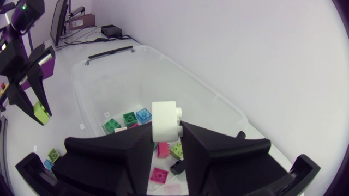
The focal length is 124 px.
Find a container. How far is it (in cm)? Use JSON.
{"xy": [109, 54], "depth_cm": 23.1}
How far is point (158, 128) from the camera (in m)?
0.10
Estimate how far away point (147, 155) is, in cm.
7.3
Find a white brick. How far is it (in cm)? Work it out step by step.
Location: (165, 121)
Endpoints: (166, 101), (167, 142)
Size in the image = √((167 − 166)² + (142 − 101)²) = 41 px
Actual size ≈ 3.4 cm
Depth = focal length × actual size / size in the image = 124 × 3.4 / 41 = 10.3 cm
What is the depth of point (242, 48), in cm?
34.8
